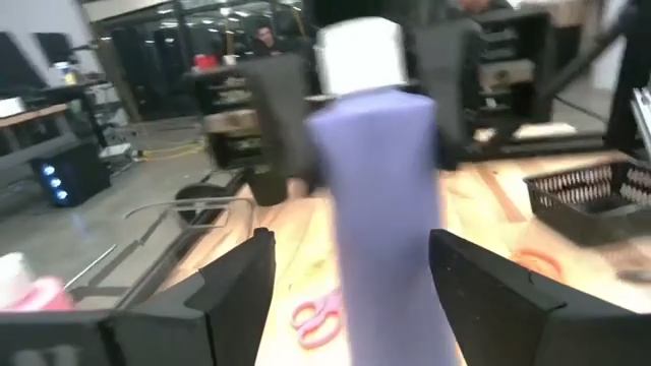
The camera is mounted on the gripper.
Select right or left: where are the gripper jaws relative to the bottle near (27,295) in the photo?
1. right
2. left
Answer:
1. right
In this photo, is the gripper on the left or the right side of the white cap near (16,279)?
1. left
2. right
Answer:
2. right
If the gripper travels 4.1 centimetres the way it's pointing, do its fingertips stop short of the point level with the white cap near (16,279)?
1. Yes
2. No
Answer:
1. Yes
